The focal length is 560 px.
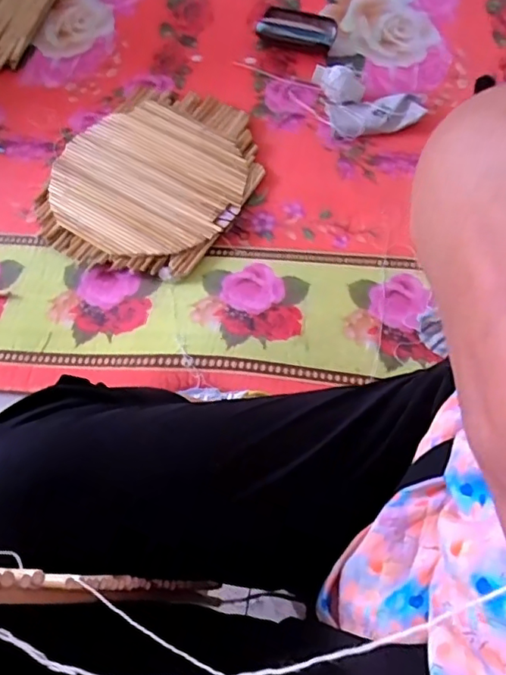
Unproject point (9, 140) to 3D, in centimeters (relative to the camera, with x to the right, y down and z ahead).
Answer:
(-45.5, -36.8, 102.3)

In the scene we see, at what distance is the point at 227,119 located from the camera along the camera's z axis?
0.968 m

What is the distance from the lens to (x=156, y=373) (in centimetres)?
76.7

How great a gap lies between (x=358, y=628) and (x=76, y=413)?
0.220 metres

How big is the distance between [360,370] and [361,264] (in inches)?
7.43

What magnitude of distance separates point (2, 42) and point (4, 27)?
78 mm

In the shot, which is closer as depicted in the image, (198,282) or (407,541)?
(407,541)

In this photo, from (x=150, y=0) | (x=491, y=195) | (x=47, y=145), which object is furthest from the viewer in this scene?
(x=150, y=0)

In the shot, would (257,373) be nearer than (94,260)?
Yes

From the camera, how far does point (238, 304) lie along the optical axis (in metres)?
0.829

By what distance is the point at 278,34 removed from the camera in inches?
40.70

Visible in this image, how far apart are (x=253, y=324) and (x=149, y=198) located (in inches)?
11.42

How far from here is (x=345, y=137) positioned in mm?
964

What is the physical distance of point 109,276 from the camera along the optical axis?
0.873 metres

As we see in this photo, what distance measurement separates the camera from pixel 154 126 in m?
0.976

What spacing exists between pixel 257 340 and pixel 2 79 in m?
0.767

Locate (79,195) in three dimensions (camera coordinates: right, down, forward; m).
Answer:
(-0.286, -0.235, 0.910)

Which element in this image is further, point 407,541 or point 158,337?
point 158,337

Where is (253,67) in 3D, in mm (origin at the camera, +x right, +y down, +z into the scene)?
(0, -518, 1073)

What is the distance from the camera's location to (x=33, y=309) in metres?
0.841

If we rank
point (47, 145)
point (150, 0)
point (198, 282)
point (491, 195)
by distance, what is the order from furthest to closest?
point (150, 0) > point (47, 145) > point (198, 282) > point (491, 195)

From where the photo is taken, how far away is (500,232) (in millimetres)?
124

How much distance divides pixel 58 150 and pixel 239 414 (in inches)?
31.66
